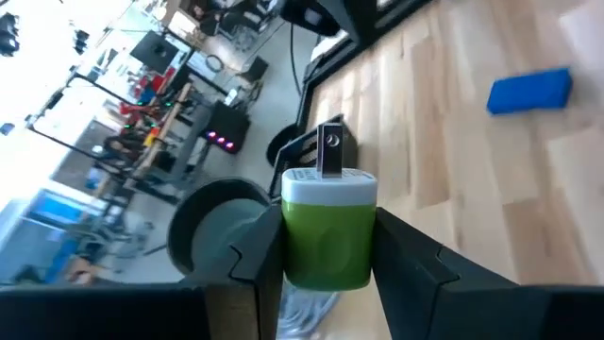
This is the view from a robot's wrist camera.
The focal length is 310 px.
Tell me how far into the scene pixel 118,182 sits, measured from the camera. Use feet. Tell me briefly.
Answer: In camera coordinates, pixel 118,182 has a depth of 11.6 feet.
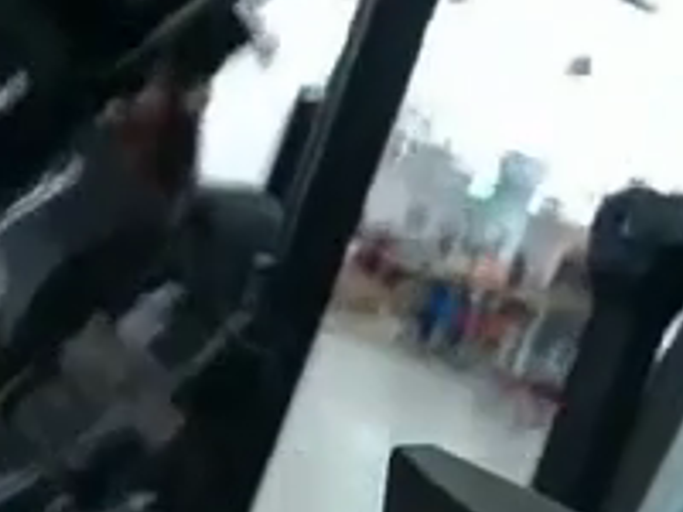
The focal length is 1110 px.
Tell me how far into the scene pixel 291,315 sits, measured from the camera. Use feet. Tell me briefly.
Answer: In camera coordinates, pixel 291,315 has a depth of 2.1 feet.
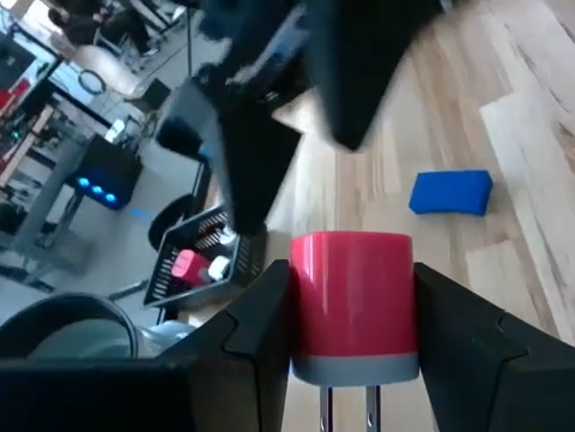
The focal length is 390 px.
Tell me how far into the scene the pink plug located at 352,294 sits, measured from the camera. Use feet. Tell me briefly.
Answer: In camera coordinates, the pink plug located at 352,294 has a depth of 0.3 feet.
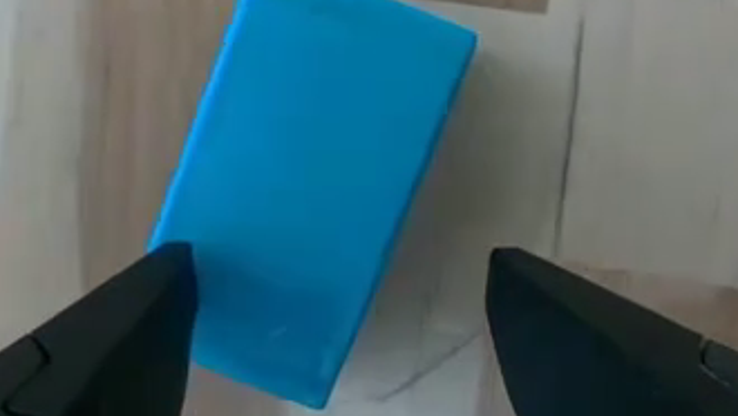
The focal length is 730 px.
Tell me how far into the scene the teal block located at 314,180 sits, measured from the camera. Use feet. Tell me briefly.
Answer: In camera coordinates, the teal block located at 314,180 has a depth of 0.3 feet.
